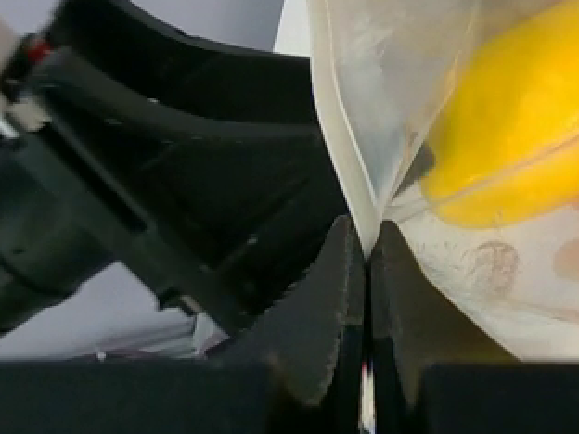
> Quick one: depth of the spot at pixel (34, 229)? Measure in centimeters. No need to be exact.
Around 24 cm.
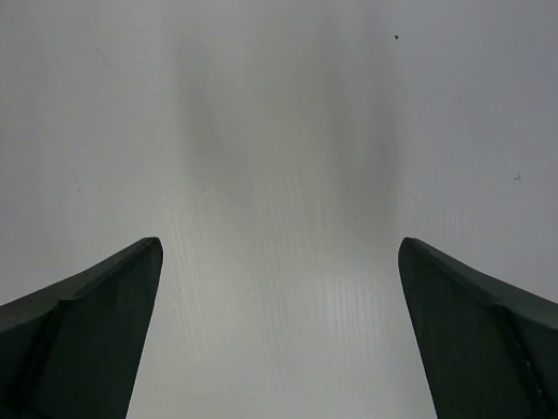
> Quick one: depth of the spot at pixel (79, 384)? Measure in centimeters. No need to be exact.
Around 9 cm.
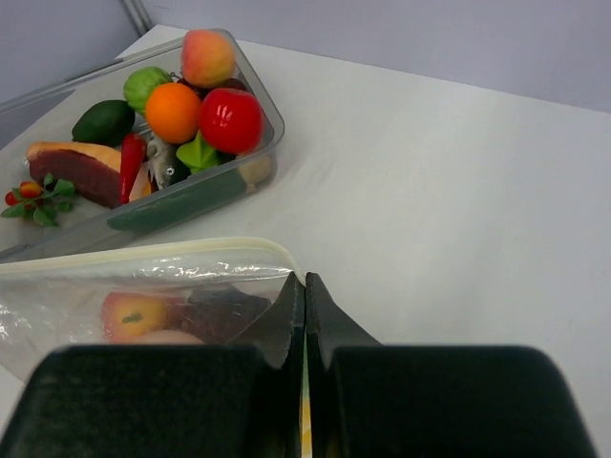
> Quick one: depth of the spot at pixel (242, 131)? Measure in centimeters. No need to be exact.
Around 44 cm.
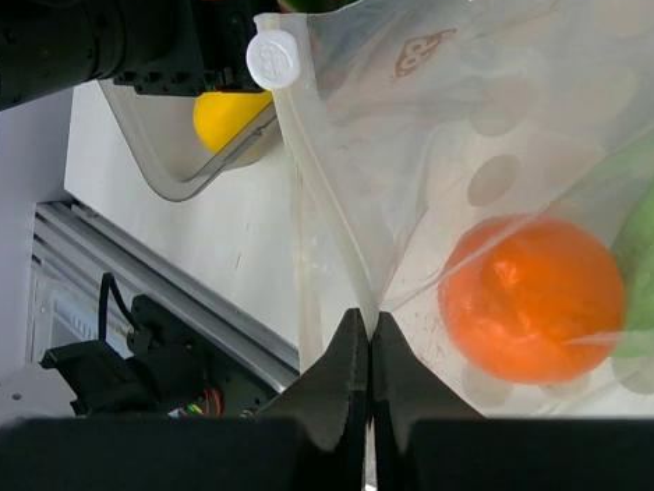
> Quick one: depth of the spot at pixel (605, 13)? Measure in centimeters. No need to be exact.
Around 30 cm.
